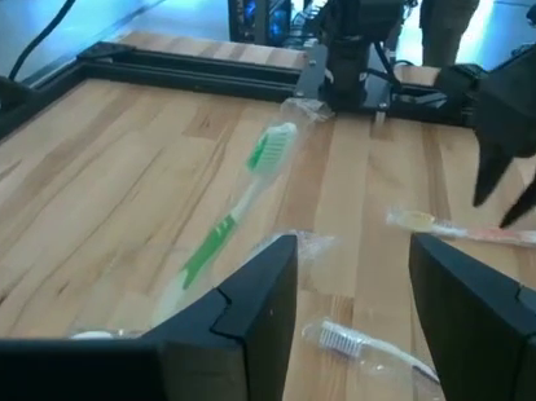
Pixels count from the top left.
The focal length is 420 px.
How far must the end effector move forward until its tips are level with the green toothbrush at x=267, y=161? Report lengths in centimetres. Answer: About 9.3 centimetres.
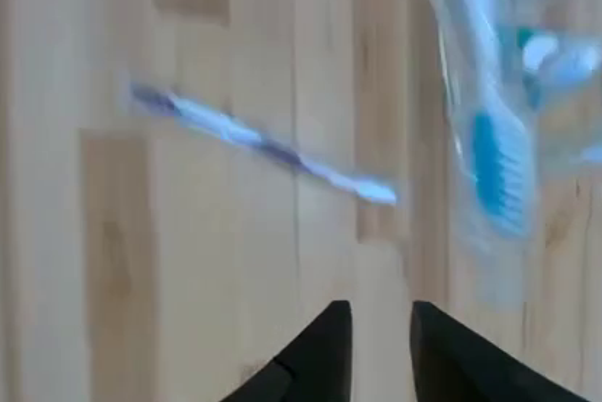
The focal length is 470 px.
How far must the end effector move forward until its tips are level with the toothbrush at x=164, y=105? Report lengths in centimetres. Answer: About 20.6 centimetres.
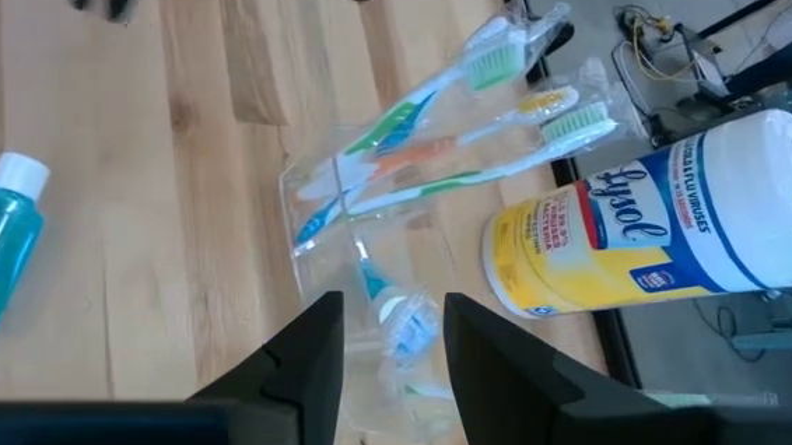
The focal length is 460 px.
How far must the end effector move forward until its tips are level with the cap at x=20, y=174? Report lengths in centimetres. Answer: About 12.5 centimetres.
